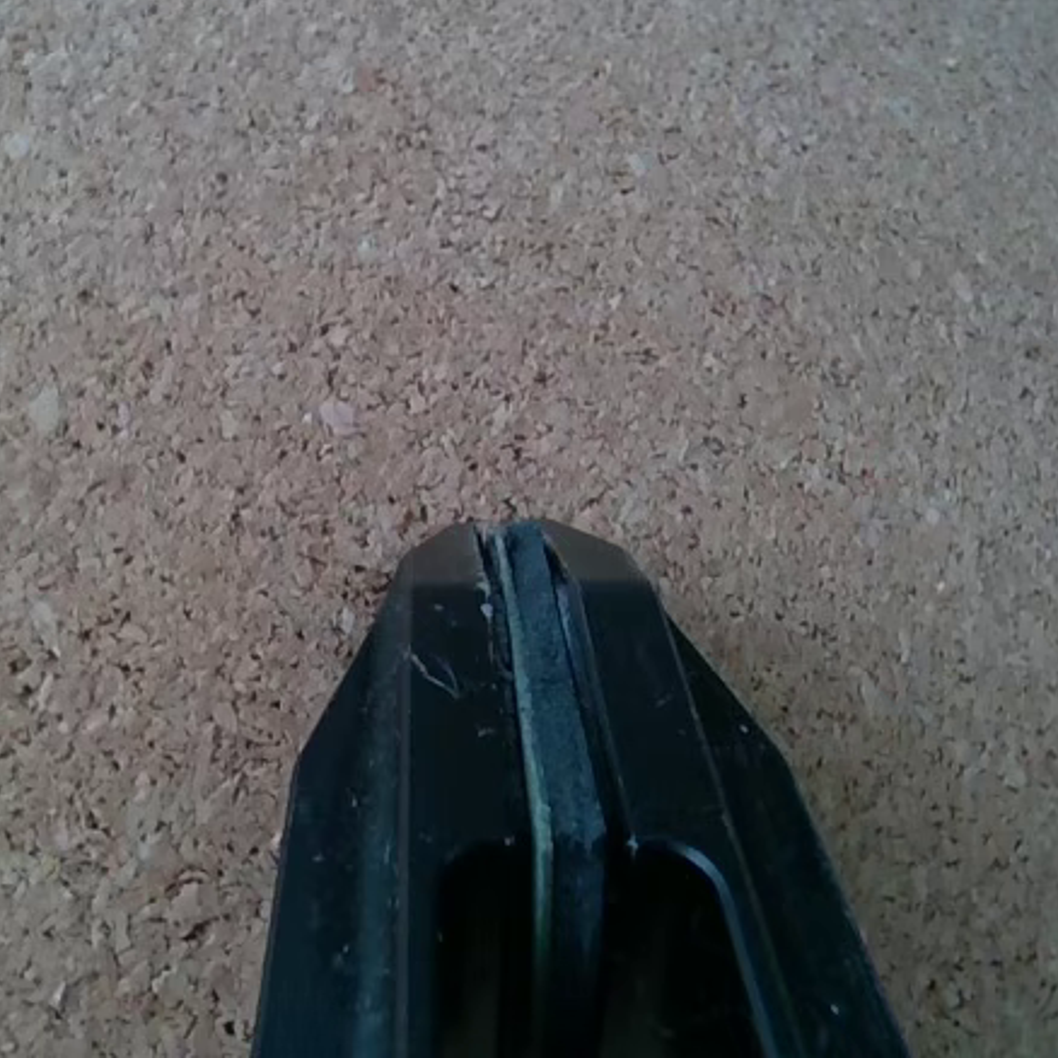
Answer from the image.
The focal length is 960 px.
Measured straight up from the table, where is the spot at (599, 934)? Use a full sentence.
The spot at (599, 934) is 3.5 cm above the table.
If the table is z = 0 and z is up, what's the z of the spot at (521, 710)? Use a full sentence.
Relative to the table, the height of the spot at (521, 710) is 3.2 cm.
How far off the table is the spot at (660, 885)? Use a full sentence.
Relative to the table, the height of the spot at (660, 885) is 3.9 cm.
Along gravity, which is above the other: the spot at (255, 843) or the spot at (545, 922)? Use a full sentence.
Of the spot at (255, 843) and the spot at (545, 922), the spot at (545, 922) is higher.
